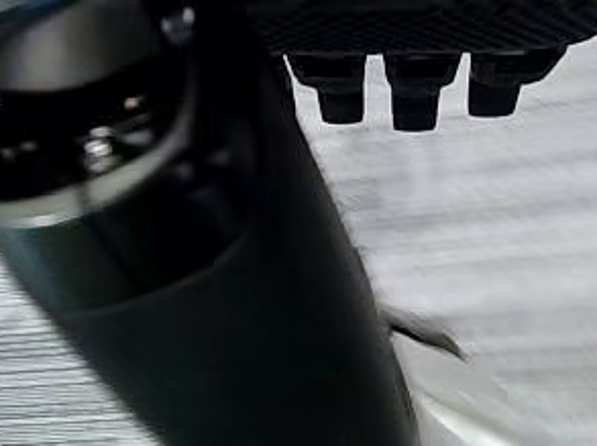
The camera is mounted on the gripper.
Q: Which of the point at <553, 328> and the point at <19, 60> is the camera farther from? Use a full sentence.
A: Of the pair the point at <553, 328> and the point at <19, 60>, the one farther out is the point at <553, 328>.
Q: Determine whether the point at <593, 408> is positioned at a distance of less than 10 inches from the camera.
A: No.
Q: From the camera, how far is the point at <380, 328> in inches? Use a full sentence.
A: From the viewpoint of this photo, the point at <380, 328> is 2.9 inches away.
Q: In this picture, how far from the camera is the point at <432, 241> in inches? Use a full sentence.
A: The photo places the point at <432, 241> at a depth of 24.1 inches.
